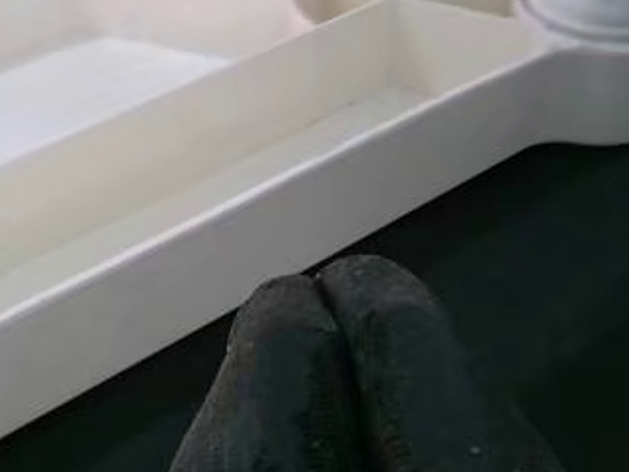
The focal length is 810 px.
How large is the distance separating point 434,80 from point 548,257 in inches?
2.56

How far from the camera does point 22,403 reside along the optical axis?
17.3 centimetres

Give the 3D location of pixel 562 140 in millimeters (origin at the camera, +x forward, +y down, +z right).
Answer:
(242, -28, 73)

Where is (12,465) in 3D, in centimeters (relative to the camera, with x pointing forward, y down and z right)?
(17.5, 5.0, -6.6)

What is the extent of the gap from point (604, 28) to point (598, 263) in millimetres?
63

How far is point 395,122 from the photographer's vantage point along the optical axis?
0.195 m

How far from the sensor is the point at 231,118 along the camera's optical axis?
0.722ft

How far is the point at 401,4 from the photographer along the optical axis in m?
0.240

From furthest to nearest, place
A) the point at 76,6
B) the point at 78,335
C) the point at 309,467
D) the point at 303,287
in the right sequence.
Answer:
the point at 76,6
the point at 78,335
the point at 303,287
the point at 309,467

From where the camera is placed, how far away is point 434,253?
0.216 metres

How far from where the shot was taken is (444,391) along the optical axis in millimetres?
67

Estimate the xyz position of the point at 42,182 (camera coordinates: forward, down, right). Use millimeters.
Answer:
(198, -13, -68)

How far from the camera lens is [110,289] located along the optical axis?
16.9cm

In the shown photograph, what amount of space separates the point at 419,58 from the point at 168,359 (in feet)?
0.385

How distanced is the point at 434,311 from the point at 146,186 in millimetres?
147

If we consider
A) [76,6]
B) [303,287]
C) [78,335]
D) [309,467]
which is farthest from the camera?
[76,6]

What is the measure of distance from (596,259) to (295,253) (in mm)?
79

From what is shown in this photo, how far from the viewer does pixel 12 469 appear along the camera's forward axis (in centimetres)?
17.5

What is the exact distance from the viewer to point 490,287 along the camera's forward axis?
0.207m

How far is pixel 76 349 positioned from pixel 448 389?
0.123 meters

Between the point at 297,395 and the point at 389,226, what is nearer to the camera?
the point at 297,395

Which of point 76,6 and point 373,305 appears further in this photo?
point 76,6

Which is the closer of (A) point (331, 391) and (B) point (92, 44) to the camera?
(A) point (331, 391)
